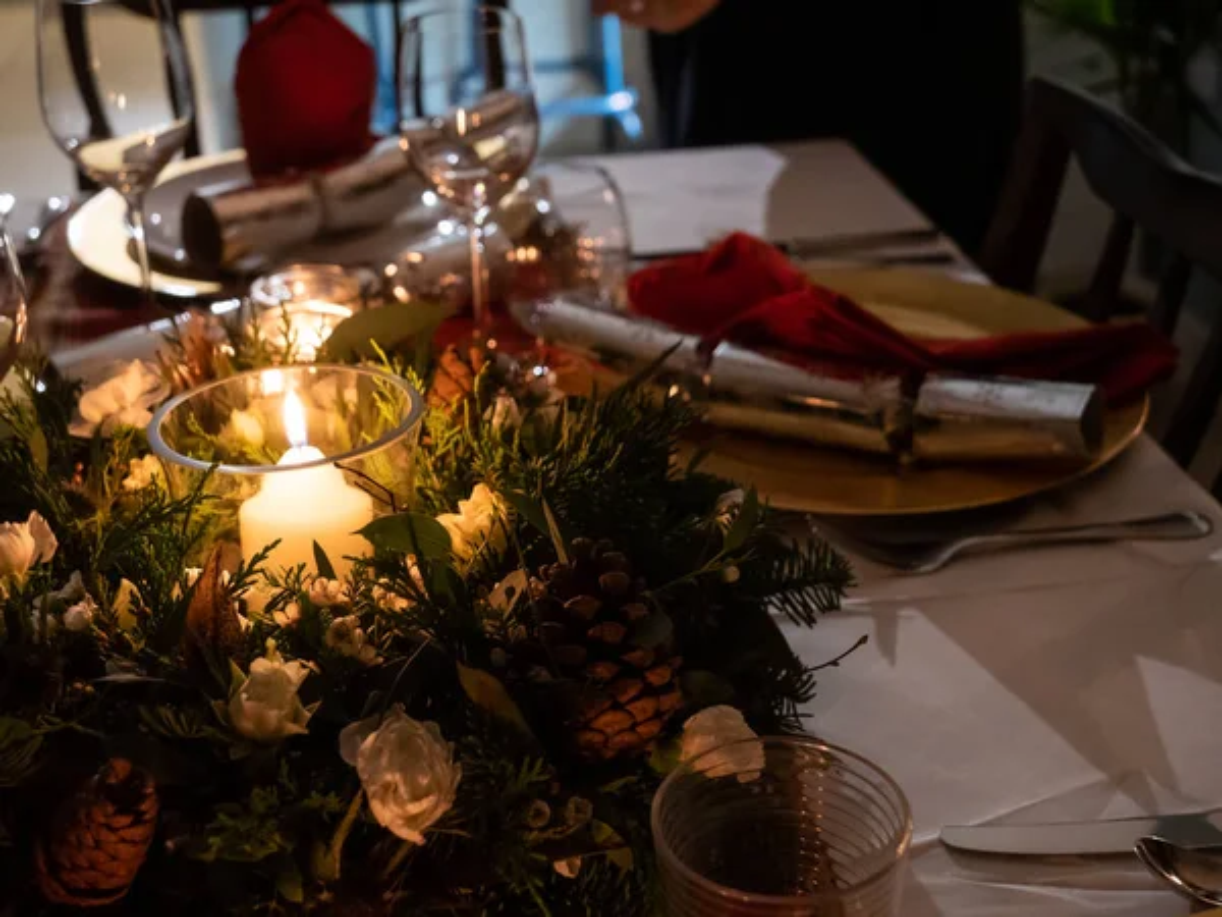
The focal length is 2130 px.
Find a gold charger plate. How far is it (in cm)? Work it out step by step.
Pixel: (882, 477)
Edge pixels: (715, 473), (1082, 322)
Size in the image = sqrt((1082 - 715)**2 + (473 - 322)**2) = 397 px
Physical size ~ 21.8 cm
Depth = focal length * physical size / size in the image = 2130 * 21.8 / 397 = 117.0 cm
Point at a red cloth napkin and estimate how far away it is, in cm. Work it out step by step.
Pixel: (868, 343)
Edge pixels: (628, 282), (1165, 375)
Size in the image = sqrt((1165 - 628)**2 + (375 - 282)**2) = 545 px
Physical size ~ 31.7 cm
Depth = focal length * physical size / size in the image = 2130 * 31.7 / 545 = 123.9 cm
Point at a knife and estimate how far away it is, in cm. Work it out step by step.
Pixel: (823, 243)
Edge pixels: (632, 255), (941, 235)
Size in the image = sqrt((941 - 632)**2 + (255 - 235)**2) = 310 px
Physical size ~ 22.1 cm
Depth = focal length * physical size / size in the image = 2130 * 22.1 / 310 = 151.8 cm
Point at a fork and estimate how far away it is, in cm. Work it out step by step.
Pixel: (1017, 538)
Edge pixels: (813, 530), (1212, 526)
Size in the image = sqrt((1212 - 813)**2 + (530 - 526)**2) = 399 px
Physical size ~ 21.2 cm
Depth = focal length * physical size / size in the image = 2130 * 21.2 / 399 = 113.2 cm
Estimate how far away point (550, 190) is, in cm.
149.9
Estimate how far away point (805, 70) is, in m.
2.196
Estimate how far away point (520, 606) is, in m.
0.894
